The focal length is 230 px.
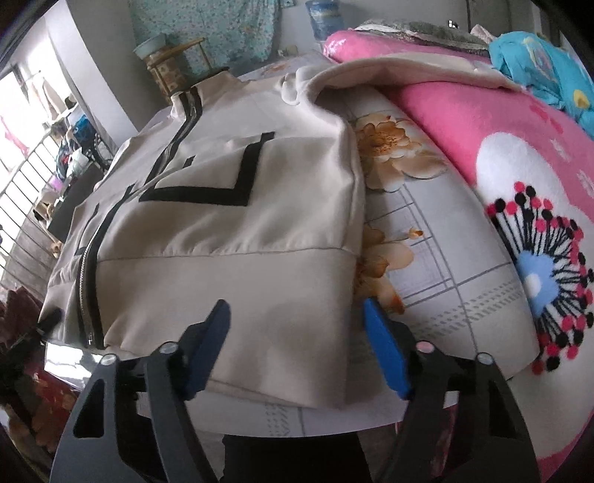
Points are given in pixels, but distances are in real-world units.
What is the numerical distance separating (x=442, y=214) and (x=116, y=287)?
0.897ft

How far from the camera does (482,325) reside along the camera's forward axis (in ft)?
0.29

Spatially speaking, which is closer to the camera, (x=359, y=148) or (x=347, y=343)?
(x=347, y=343)

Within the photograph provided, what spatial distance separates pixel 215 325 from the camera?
0.301ft

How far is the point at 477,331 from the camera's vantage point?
0.292ft

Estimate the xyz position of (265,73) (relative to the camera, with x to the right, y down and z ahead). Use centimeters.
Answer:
(-7.5, -44.6, 47.0)

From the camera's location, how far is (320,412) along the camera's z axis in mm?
100

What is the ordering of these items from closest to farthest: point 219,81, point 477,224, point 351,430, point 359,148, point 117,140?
1. point 351,430
2. point 477,224
3. point 359,148
4. point 219,81
5. point 117,140

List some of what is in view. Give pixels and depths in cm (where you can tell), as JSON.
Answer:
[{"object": "pink flowered blanket", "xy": [520, 156]}, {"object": "water bottle", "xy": [323, 18]}, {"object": "grey patterned sheet", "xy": [438, 268], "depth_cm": 11.7}, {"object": "blue garment", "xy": [542, 55]}, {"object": "wooden chair", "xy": [174, 67], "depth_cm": 123.4}, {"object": "cream zip-up jacket", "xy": [230, 237], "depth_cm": 16.9}]

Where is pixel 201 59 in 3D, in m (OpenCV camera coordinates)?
(-0.780, -1.546, 1.316)

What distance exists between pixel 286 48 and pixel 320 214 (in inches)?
78.73

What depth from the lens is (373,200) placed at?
0.513ft

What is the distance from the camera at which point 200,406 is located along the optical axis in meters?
0.11

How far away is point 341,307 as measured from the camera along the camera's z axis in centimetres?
12.0

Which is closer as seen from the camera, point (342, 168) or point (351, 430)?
point (351, 430)

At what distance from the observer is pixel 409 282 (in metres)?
0.12

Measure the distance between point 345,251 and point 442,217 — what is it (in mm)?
74

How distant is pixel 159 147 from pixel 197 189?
236 mm
